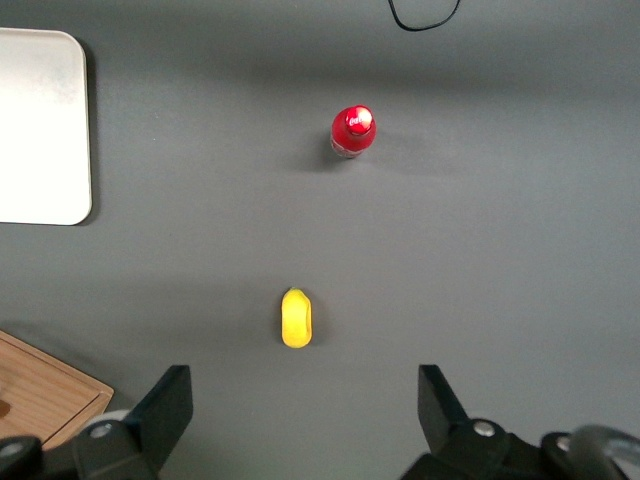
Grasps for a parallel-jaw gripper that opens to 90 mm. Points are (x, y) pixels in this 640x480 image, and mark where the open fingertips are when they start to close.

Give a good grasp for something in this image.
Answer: [[277, 316], [317, 316]]

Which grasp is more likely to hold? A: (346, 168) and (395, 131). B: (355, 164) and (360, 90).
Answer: B

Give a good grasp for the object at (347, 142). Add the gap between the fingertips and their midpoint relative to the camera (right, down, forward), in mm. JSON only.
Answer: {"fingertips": [[325, 143], [387, 116]], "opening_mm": 73, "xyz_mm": [34, -118, 412]}

